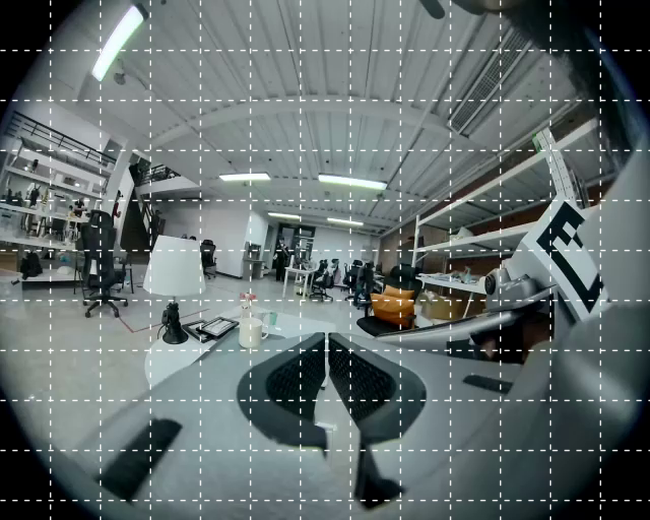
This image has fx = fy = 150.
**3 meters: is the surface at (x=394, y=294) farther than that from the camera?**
Nope.

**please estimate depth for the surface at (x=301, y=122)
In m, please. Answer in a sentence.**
The picture puts the surface at (x=301, y=122) at a depth of 1.69 meters.

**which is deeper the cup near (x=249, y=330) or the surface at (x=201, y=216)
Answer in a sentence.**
Seen from the camera, of the cup near (x=249, y=330) and the surface at (x=201, y=216) the further one is the surface at (x=201, y=216).

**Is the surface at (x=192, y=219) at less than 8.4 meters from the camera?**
Yep.

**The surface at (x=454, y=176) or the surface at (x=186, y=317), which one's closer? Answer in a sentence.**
In the depth comparison of the surface at (x=186, y=317) and the surface at (x=454, y=176), the closer one is the surface at (x=186, y=317).

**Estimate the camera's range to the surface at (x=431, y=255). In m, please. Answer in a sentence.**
The surface at (x=431, y=255) sits 2.24 meters from the camera.

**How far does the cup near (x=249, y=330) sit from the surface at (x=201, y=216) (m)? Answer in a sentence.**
The actual distance between the surface at (x=201, y=216) and the cup near (x=249, y=330) is close to 5.84 meters.

